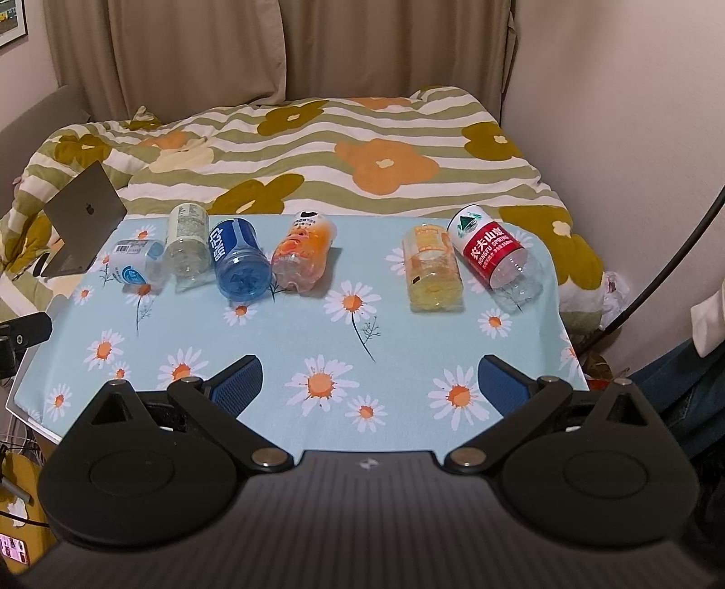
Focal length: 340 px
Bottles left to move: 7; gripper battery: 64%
(1) What distance is pixel (242, 66) from the camera at in cm?
Solution: About 112.8 centimeters.
(2) Give me the range from the camera to pixel (115, 78). Give it in cm.
Solution: About 107.6 centimeters.
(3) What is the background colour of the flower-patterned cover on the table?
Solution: The table cover is light blue.
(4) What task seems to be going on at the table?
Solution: Sorting or picking up plastic bottles
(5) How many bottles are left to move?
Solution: There are 7 bottles left to move.
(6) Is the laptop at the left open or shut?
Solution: The laptop is open.
(7) What distance separates the white-and-blue labelled cup at pixel (136, 267) from the camera in cm?
Solution: About 34.7 centimeters.
(8) checking depth order, the daisy-print table at pixel (281, 335) or the half-open laptop at pixel (79, 222) nearer the camera?
Solution: The daisy-print table.
